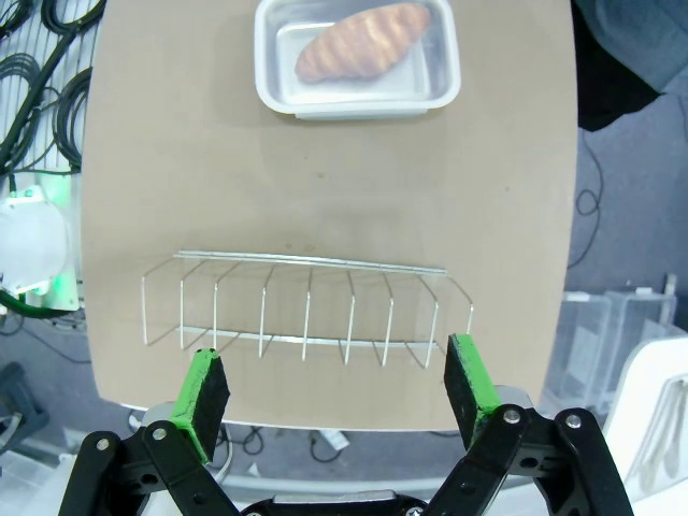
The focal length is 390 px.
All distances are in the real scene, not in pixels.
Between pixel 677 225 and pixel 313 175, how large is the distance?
1.825 m

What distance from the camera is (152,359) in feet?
1.413

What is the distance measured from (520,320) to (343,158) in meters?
0.279

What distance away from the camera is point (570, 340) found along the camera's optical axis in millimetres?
1384

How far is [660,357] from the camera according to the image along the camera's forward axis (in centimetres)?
48.0

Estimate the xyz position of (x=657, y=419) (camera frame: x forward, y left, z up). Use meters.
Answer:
(0.503, -0.555, -0.278)

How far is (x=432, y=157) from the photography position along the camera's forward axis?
409mm

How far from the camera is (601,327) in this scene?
131.3 cm

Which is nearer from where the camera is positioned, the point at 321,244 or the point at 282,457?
the point at 321,244

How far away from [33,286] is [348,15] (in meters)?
0.630

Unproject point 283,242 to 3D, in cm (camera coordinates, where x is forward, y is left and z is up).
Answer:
(41.6, 7.0, 2.5)

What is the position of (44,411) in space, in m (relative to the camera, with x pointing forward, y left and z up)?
(1.502, 1.597, -0.767)

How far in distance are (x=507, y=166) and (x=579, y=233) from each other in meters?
1.177

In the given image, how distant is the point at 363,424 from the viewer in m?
0.447

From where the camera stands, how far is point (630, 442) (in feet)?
1.677

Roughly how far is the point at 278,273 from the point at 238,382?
14.1 cm

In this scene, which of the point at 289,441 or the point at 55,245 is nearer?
the point at 55,245

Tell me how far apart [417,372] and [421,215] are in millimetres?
181

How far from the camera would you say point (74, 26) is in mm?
449

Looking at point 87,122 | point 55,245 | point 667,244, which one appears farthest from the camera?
point 667,244

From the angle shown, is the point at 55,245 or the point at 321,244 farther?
the point at 55,245

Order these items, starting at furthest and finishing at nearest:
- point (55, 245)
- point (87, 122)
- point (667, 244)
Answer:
point (667, 244) → point (55, 245) → point (87, 122)

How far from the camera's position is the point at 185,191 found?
15.97 inches
